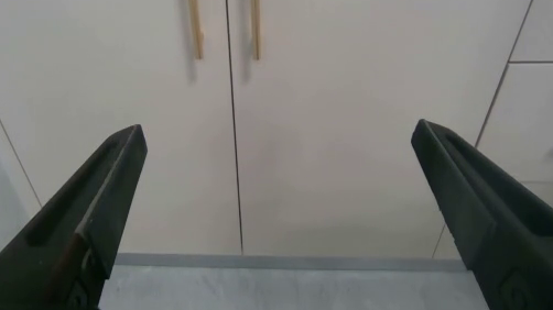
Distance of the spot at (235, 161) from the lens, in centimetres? I'd say 59.5 centimetres.
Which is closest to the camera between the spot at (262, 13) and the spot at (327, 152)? Pretty sure it's the spot at (262, 13).
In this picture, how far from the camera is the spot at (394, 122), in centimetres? Approximately 56.0 centimetres.
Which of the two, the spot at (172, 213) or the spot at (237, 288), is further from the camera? That would be the spot at (237, 288).
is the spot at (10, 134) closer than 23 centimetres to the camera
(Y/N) N.
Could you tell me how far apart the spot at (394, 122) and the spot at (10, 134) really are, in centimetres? The distance is about 61.0 centimetres.
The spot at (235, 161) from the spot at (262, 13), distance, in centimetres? Around 23.9 centimetres.
